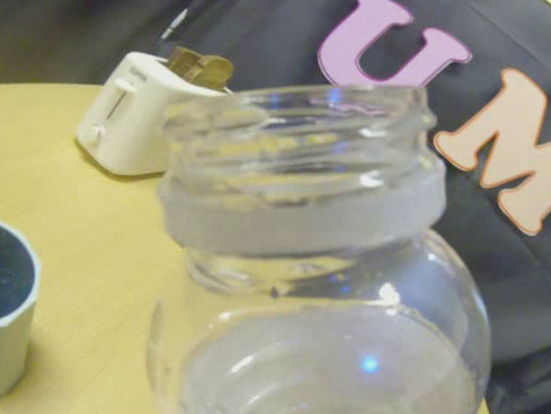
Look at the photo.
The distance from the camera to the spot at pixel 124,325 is 28 cm.
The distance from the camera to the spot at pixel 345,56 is 84 cm.
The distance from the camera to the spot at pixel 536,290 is 69 cm.
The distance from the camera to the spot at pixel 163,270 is 38 cm.
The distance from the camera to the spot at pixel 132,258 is 37 cm.
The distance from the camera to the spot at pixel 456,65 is 74 cm.
